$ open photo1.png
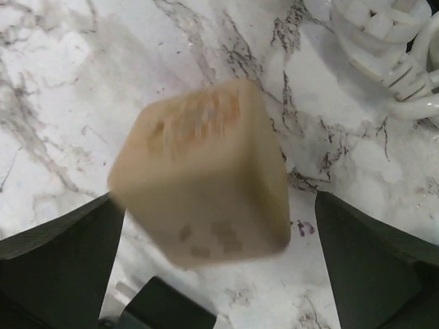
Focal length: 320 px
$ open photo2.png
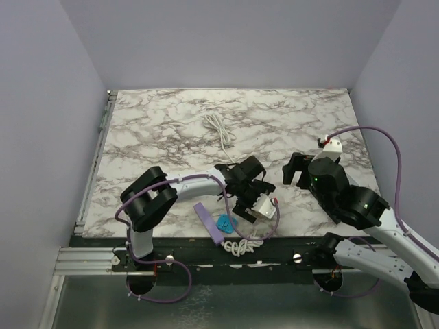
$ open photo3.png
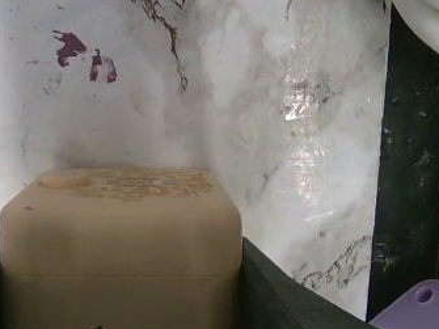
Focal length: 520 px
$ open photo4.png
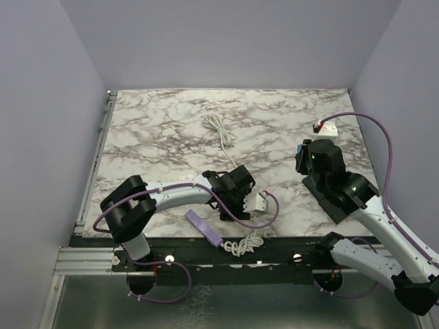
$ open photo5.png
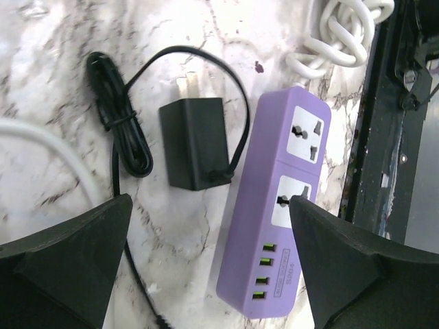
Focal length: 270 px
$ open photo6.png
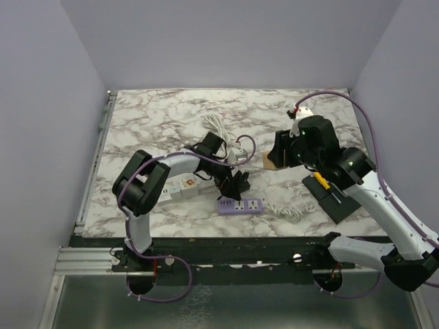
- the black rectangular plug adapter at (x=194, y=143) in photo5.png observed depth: 13.9cm.
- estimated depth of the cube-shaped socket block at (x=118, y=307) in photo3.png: 11.0cm.
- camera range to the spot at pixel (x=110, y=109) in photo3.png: 15.6cm.
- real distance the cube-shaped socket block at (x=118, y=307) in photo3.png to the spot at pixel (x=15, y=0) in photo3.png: 9.2cm.
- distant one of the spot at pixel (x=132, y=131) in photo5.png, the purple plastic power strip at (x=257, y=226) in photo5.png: The purple plastic power strip at (x=257, y=226) in photo5.png.
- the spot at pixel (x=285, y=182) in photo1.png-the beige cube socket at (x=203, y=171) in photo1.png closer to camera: The beige cube socket at (x=203, y=171) in photo1.png.
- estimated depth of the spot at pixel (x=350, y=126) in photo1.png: 15.7cm.
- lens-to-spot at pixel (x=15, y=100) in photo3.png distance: 15.2cm.
